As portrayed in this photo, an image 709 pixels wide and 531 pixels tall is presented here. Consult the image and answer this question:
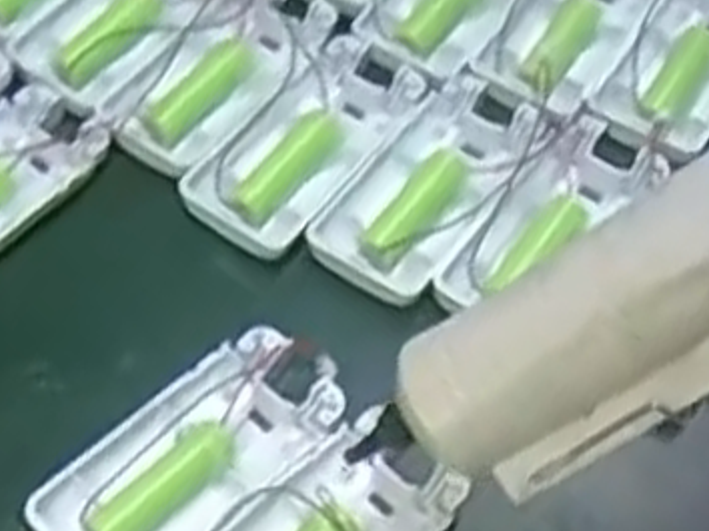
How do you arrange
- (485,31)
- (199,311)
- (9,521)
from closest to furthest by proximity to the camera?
1. (9,521)
2. (199,311)
3. (485,31)

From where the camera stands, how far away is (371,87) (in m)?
0.54

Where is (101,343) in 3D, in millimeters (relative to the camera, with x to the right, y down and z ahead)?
(-84, 26, 488)

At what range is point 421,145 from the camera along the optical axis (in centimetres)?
53.2

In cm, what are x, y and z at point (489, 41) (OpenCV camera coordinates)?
(5.2, -8.6, 55.7)

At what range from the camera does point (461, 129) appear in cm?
53.5

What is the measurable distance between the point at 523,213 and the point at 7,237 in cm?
17.9

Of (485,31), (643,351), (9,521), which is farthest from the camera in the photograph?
(485,31)

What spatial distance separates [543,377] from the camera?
1.180 feet

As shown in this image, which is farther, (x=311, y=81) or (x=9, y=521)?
(x=311, y=81)

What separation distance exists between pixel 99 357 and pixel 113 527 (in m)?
0.07

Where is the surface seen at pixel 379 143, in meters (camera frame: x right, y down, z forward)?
(0.009, -0.045, 0.534)

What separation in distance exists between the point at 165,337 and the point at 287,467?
0.230ft

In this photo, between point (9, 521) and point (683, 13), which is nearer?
point (9, 521)

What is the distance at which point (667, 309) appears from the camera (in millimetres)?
346

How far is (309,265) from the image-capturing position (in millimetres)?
495

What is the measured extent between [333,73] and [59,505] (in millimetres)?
197

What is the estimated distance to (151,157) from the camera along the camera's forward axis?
519 mm

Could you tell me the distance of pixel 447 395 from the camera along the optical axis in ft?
1.21

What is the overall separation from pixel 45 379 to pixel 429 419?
6.15 inches

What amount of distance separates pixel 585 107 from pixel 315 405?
155 millimetres

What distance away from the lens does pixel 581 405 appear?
361mm

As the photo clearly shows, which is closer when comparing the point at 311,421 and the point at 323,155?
the point at 311,421
